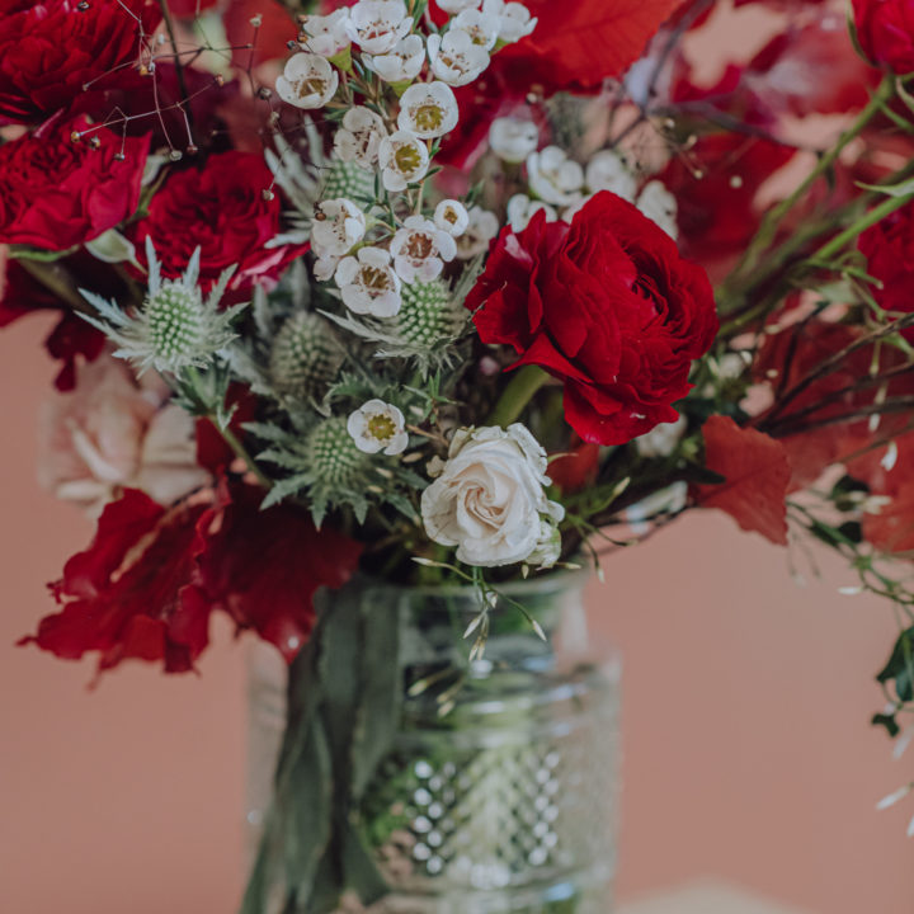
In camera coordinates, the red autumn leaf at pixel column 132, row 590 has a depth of 43 centimetres.
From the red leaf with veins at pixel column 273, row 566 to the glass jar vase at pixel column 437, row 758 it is 8 centimetres.
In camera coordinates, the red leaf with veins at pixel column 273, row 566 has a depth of 44 centimetres.
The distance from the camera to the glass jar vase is 47 centimetres.
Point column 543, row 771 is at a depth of 49 centimetres.
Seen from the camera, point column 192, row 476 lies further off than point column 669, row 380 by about 7 centimetres.
